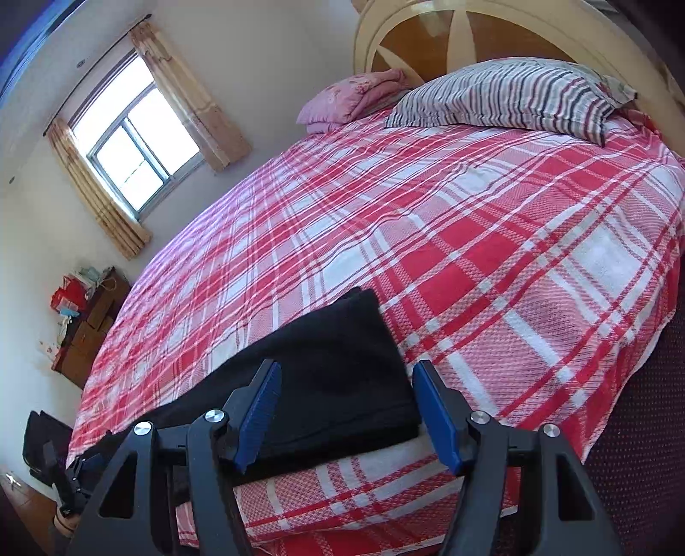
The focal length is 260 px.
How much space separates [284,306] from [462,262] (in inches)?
6.86

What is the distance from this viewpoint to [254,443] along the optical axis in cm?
7.8

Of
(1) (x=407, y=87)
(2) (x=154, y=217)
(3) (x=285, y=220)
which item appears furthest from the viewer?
(2) (x=154, y=217)

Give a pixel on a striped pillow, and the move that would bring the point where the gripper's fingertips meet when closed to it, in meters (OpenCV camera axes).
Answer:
(513, 99), offset (0.261, -0.337, 0.140)

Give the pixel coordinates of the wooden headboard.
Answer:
[428,38]

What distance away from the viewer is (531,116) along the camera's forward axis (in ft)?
0.817

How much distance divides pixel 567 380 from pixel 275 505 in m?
0.166

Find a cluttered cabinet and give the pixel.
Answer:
(86, 324)

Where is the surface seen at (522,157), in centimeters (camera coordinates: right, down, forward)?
(19.0, -14.5, 21.2)

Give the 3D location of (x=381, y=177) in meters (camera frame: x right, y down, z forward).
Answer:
(0.061, -0.192, 0.415)

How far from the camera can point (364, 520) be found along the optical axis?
9.3 centimetres

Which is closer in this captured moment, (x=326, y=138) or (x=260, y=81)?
(x=326, y=138)

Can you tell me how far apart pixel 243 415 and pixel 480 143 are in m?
0.411

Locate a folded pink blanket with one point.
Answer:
(355,100)

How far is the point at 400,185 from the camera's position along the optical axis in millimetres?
340

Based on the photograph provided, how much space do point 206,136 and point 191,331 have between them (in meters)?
1.980

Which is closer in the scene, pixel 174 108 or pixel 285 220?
pixel 285 220

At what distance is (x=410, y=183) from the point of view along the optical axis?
325mm

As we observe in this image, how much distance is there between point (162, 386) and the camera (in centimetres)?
33.7

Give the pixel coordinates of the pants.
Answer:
(334, 377)

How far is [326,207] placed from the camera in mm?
445

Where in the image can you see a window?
(137, 141)

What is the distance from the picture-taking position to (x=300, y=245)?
1.242 ft
